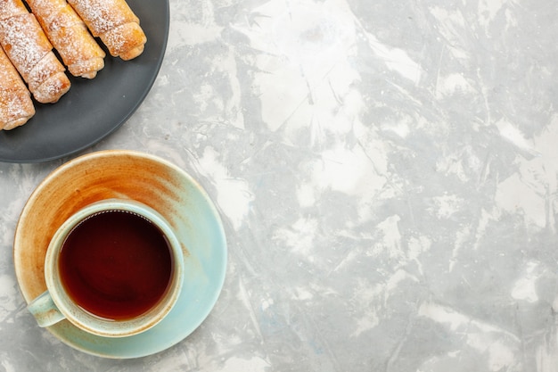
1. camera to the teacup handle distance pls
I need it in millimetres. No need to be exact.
629
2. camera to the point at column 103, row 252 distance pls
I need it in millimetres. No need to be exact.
666
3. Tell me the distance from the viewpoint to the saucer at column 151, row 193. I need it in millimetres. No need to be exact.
673
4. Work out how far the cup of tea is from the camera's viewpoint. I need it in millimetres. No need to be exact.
666
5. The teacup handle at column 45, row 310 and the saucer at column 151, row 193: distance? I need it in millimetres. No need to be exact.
110
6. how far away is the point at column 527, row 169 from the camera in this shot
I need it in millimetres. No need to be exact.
774
